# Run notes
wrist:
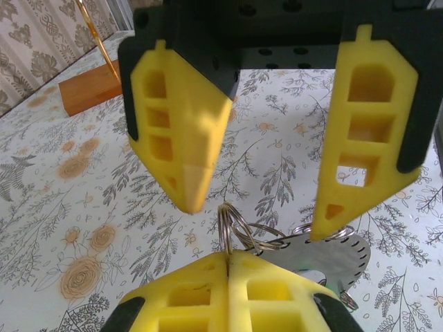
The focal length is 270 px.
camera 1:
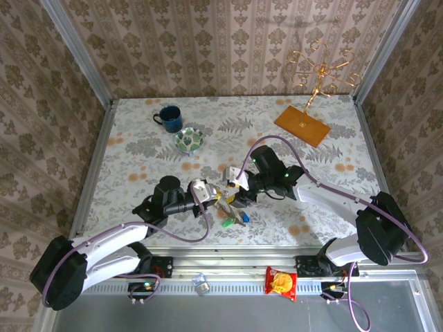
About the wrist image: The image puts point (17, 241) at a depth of 29.9 cm.
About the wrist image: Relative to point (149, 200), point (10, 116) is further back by 21.0 cm.
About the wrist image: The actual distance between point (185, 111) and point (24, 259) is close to 29.1 cm.
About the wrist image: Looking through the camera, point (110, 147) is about 38.7 cm away.
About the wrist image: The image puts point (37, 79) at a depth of 58.7 cm.
